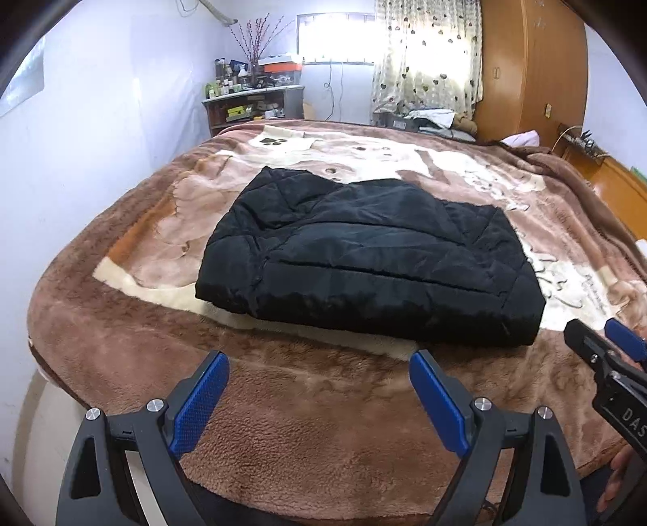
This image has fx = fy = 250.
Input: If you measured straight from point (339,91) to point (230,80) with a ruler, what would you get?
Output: 95.7cm
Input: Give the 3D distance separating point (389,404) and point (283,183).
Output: 36.5cm
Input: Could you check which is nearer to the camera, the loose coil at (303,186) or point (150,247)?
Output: not in this picture
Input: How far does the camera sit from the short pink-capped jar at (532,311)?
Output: can't see any short pink-capped jar
